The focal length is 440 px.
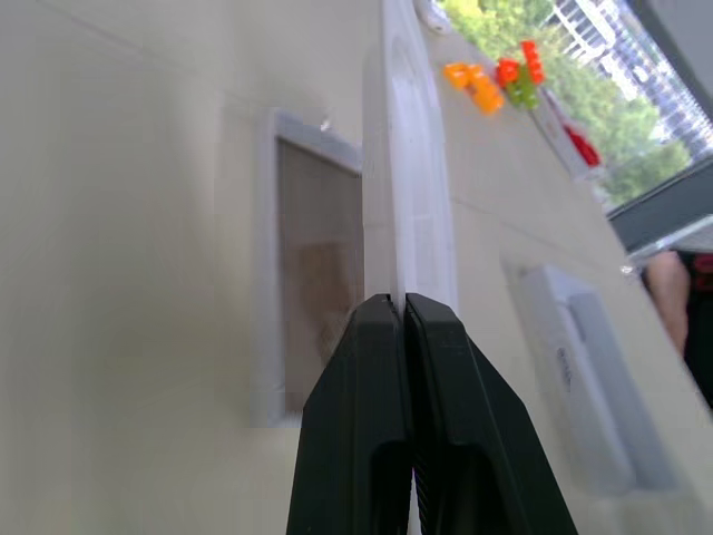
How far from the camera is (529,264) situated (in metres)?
0.381

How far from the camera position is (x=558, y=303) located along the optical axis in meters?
0.364

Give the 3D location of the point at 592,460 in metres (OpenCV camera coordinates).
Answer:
(0.162, 0.133, 0.300)

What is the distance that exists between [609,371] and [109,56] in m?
0.411

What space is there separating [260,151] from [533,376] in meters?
0.233

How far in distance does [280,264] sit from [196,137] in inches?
2.95

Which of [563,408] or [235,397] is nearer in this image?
[235,397]

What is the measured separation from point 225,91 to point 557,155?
544mm

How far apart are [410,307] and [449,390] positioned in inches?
0.96

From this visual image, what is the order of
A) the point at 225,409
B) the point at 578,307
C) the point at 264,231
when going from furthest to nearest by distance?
the point at 578,307, the point at 264,231, the point at 225,409

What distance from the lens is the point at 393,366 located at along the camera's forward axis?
6.8 cm

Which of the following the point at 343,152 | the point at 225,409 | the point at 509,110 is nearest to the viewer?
the point at 225,409

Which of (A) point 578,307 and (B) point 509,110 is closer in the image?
(A) point 578,307

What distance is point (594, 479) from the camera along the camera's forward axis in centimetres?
29.2

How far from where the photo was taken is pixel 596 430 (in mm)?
318

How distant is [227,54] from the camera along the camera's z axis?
25.6 cm

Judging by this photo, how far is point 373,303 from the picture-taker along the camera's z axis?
8.7cm

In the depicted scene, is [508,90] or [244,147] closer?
[244,147]

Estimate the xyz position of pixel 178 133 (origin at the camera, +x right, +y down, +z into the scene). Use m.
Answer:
(-0.085, -0.065, 0.207)

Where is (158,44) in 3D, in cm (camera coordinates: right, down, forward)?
(-10.3, -11.7, 22.6)

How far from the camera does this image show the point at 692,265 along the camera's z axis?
0.946 m

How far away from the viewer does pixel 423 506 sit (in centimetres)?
6.8

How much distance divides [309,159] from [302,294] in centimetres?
9.1
